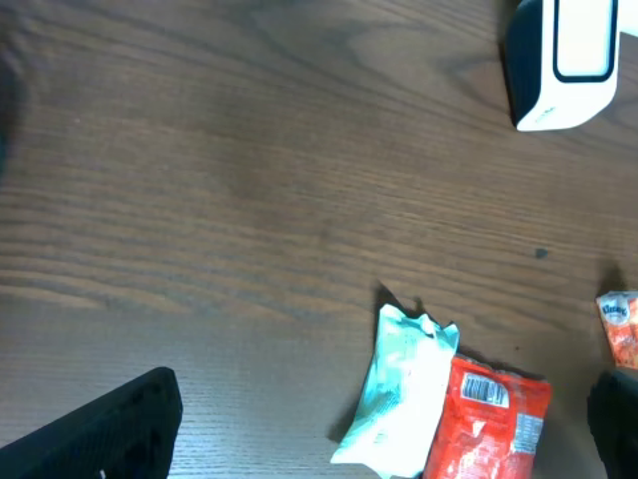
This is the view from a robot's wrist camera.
Along where the gripper points, the separation between its tips and the red snack bag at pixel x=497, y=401 is 197 millimeters.
The side-to-side move that centers the gripper on the red snack bag is 99 millimeters right.
The up/down offset of the red snack bag from the tool axis, in the end effector's frame, is 211 millimeters down.
